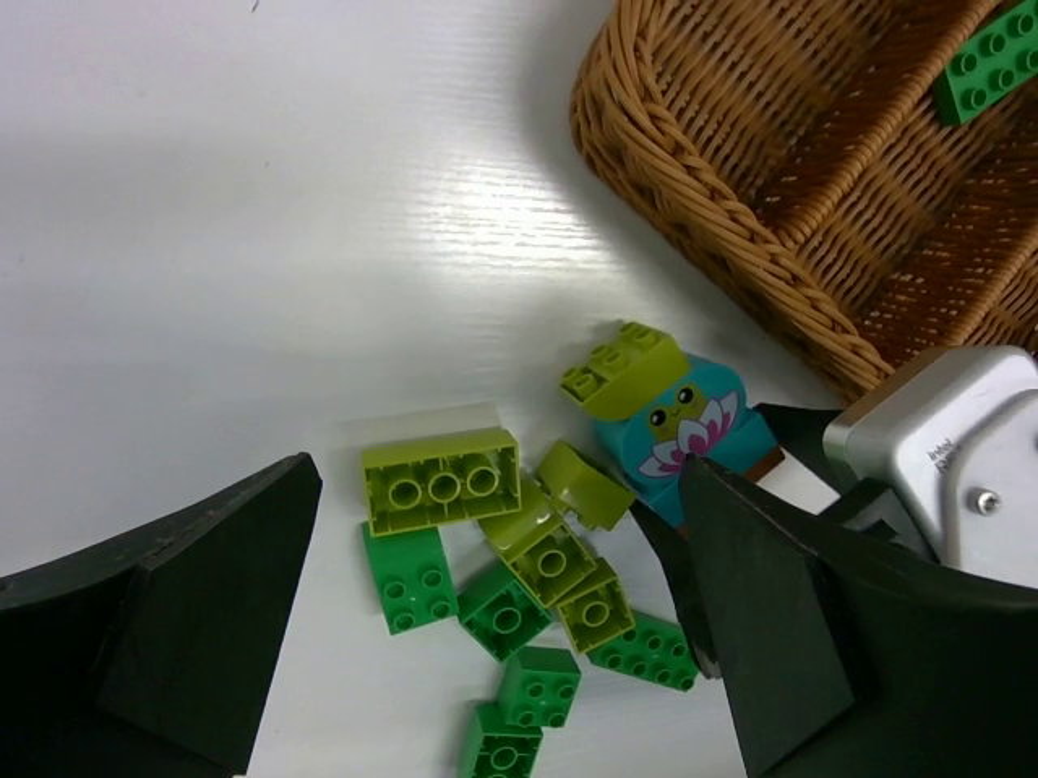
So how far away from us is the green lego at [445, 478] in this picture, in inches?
10.6 inches
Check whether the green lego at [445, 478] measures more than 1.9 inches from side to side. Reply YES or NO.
NO
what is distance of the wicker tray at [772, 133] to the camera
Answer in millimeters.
273 millimeters
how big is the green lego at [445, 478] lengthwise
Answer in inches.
2.5 inches
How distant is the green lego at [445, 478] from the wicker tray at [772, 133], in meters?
0.205 meters
